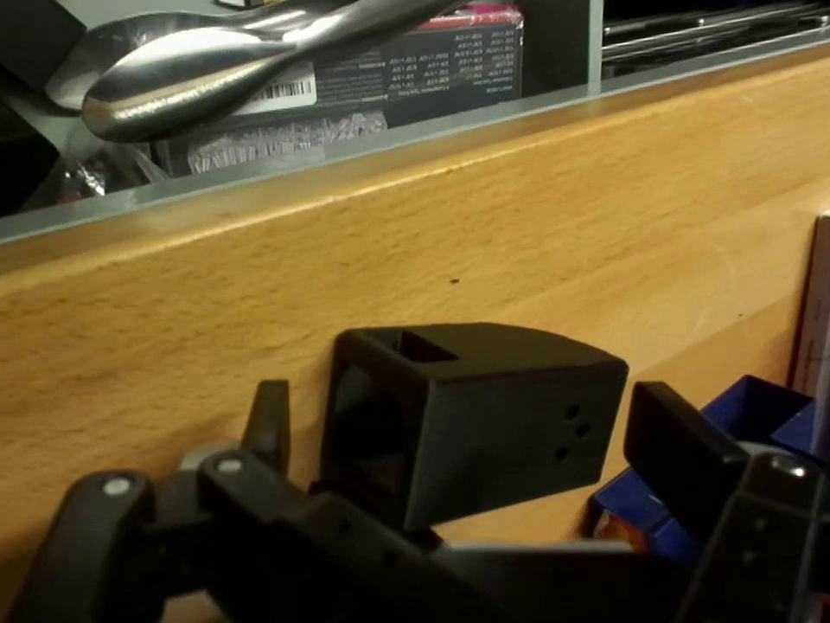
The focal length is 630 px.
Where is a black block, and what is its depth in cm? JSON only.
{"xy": [475, 405], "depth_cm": 16.8}
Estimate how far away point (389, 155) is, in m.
0.211
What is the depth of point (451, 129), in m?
0.238
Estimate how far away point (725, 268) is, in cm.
29.8
